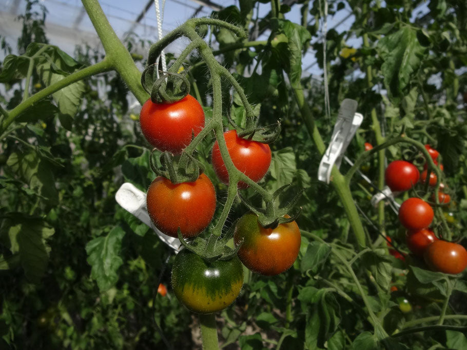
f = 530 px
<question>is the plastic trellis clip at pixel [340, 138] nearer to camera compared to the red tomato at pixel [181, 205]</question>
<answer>No</answer>
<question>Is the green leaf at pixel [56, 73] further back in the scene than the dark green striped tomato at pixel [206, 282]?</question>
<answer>Yes</answer>
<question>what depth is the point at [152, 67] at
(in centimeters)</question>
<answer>The depth is 27.7 centimetres.</answer>
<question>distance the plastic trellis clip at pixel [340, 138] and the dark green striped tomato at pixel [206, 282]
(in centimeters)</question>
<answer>Best guess: 18.8 centimetres.</answer>
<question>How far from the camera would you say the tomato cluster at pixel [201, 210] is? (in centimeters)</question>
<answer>About 25.3 centimetres from the camera.</answer>
